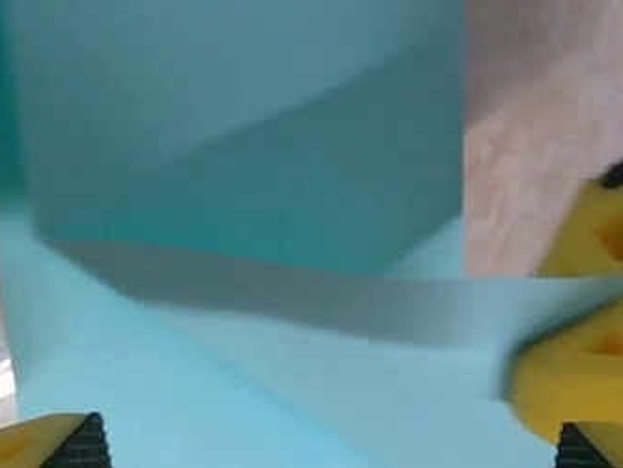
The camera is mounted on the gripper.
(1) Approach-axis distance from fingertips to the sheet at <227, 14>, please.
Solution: Estimated 50mm.
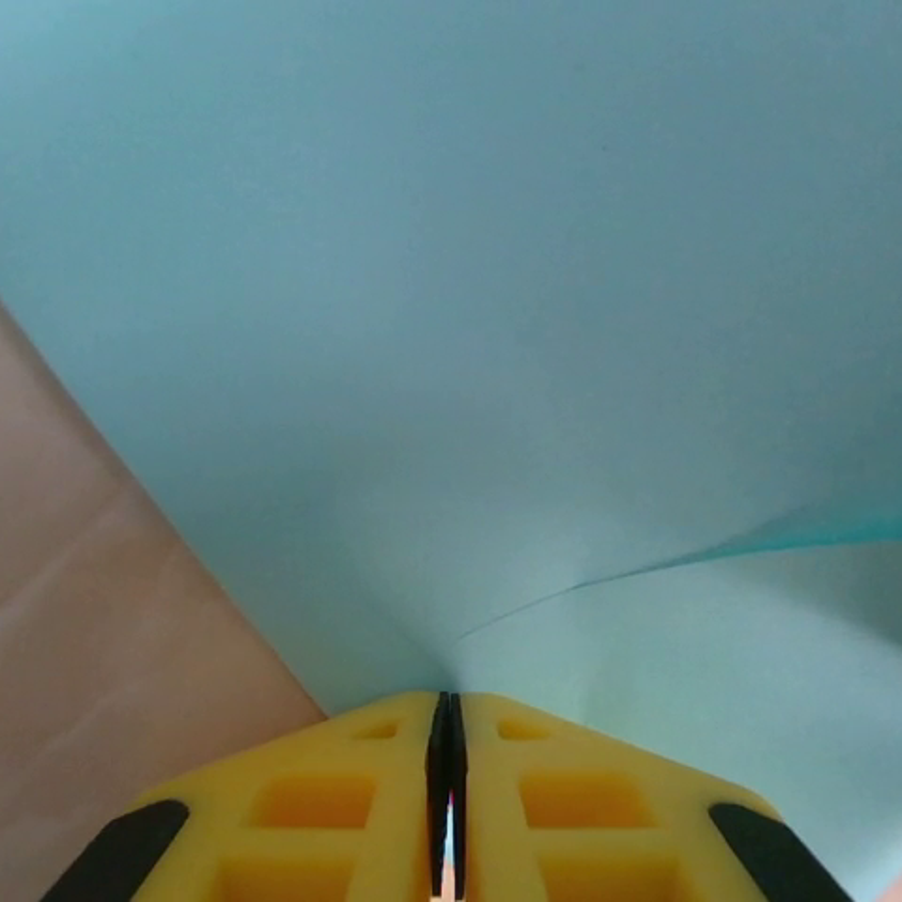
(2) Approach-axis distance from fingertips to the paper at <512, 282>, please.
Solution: Estimated 26mm.
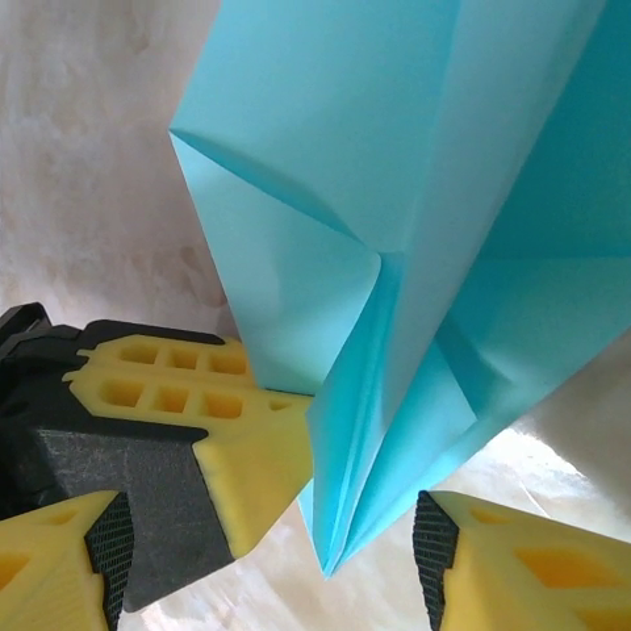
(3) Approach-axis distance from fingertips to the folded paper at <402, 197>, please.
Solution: Estimated 36mm.
